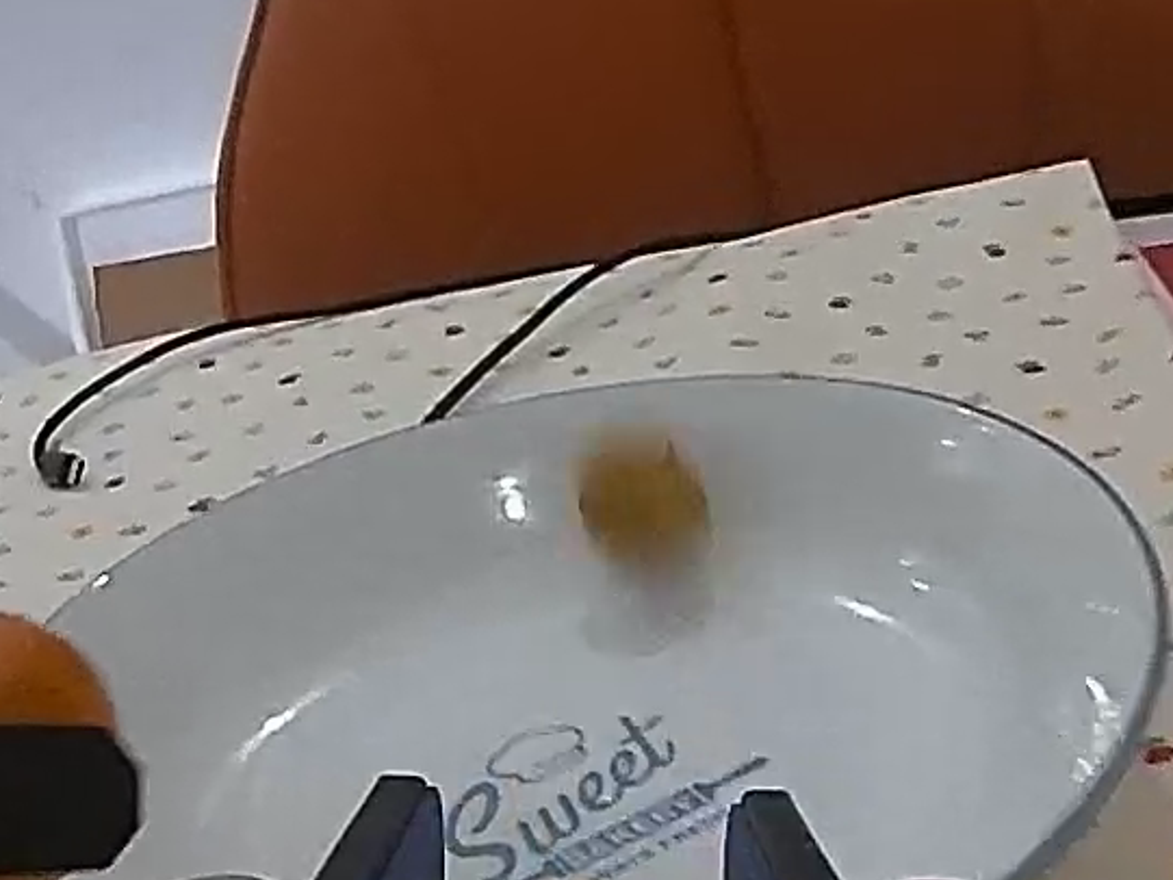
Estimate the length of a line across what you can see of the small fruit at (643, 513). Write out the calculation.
Physical size ≈ 3.2 cm
Opposite edges: (637, 430), (648, 579)
Apparent size = √((648 - 637)² + (579 - 430)²) = 149 px
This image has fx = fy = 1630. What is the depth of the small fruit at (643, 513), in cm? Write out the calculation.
Distance from the camera = focal length × physical size / apparent size = 1630 × 3.2 / 149 = 35.0 cm
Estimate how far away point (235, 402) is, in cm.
51.1
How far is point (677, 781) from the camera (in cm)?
27.8
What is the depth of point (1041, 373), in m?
0.41
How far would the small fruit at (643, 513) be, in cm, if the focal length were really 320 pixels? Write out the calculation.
Distance from the camera = focal length × physical size / apparent size = 320 × 3.2 / 149 = 6.9 cm
